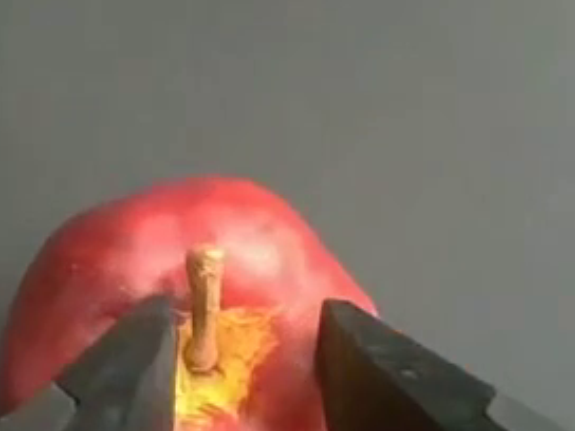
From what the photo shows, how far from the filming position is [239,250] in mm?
111

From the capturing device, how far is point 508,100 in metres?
0.250

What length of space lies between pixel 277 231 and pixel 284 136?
4.14 inches

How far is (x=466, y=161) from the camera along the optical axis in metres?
0.237

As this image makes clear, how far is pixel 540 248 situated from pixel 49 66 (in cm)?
16.6

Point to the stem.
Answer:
[203, 307]

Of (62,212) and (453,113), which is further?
(453,113)

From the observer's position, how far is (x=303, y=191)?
0.700 feet

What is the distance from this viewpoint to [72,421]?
63mm

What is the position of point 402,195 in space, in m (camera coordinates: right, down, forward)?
(0.035, -0.006, 0.225)

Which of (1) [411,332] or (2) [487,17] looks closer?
(1) [411,332]

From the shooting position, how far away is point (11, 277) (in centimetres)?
17.7

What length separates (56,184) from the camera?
188mm

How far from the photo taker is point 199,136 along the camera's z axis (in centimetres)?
20.7

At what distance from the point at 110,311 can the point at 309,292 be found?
0.032 meters

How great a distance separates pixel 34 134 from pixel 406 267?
0.119 m

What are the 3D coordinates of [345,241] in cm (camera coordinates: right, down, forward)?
(1.7, 0.8, 21.3)

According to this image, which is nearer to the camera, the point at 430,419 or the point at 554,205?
the point at 430,419
